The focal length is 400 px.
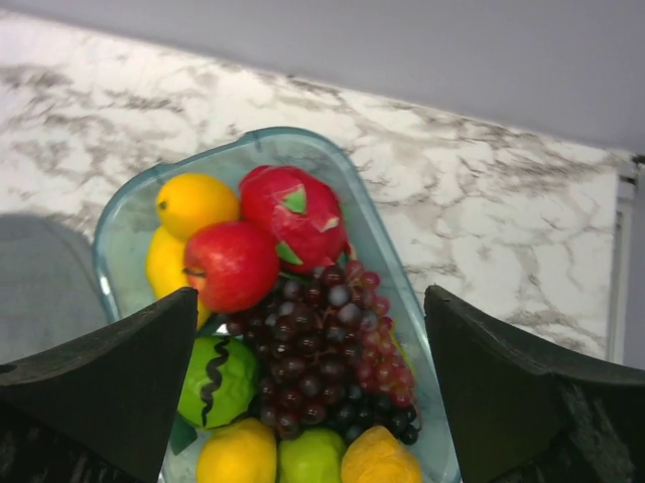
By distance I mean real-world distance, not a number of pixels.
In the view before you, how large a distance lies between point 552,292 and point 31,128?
2.057 feet

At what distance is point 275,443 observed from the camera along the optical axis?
1.130ft

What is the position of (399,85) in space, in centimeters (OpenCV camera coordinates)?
(8.7, -18.6, 46.1)

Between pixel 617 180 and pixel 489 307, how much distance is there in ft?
0.742

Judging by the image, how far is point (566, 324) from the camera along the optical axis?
421mm

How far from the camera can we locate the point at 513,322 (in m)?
0.421

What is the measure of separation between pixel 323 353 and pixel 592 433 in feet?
0.913

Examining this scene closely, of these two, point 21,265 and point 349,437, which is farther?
point 21,265

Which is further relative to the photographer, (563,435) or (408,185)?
(408,185)

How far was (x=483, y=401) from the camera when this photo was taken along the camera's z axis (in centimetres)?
9.4

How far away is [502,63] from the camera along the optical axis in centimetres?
39.8

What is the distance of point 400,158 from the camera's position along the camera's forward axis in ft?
1.519

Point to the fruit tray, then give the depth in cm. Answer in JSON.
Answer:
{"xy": [264, 134], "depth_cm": 37.0}

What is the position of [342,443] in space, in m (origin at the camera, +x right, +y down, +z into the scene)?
(0.015, 0.175, 0.344)

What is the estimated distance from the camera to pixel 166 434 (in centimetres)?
11.9

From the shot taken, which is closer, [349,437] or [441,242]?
[349,437]

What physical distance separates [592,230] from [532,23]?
23.9 centimetres

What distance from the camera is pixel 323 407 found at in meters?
0.327
